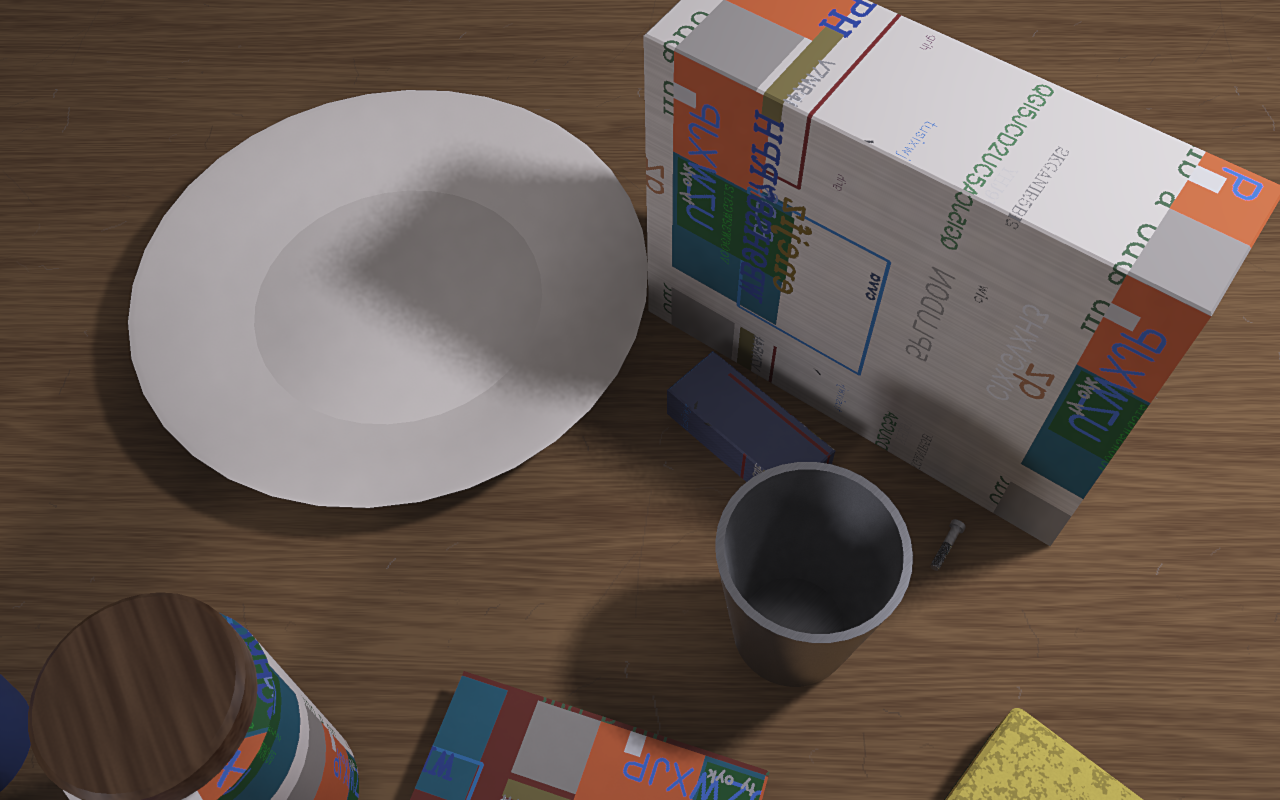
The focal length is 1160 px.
Of the plate seen at (388, 298) and the cup seen at (809, 568), which has the smaller depth? Answer in a sentence.
Answer: In the depth comparison of the plate seen at (388, 298) and the cup seen at (809, 568), the closer one is the cup.
Of pixel (1223, 55) and the bolt seen at (947, 543), which has the smaller depth? Answer in a sentence.
Answer: In the depth comparison of pixel (1223, 55) and the bolt seen at (947, 543), the closer one is the bolt seen at (947, 543).
Of pixel (1053, 680) and pixel (146, 251), which has the smaller depth? Answer in a sentence.
Answer: In the depth comparison of pixel (1053, 680) and pixel (146, 251), the closer one is pixel (1053, 680).
Of the box seen at (740, 420) and pixel (385, 71), which has the smaller depth? Answer in a sentence.
Answer: In the depth comparison of the box seen at (740, 420) and pixel (385, 71), the closer one is the box seen at (740, 420).
Give the 3D distance separating the plate seen at (388, 298) and pixel (727, 421). Answer in a sentence.
Answer: The plate seen at (388, 298) and pixel (727, 421) are 6.9 inches apart.
what is distance of pixel (13, 486) to the camera
Answer in a sentence.
Answer: Relative to the camera, pixel (13, 486) sits at a depth of 19.7 inches.
Camera distance of pixel (180, 397)? Answer in a sentence.
Answer: The estimated depth of pixel (180, 397) from the camera is 19.6 inches.
I need to know: is pixel (727, 421) over 8.9 inches from the camera? Reply YES or NO.
Answer: YES
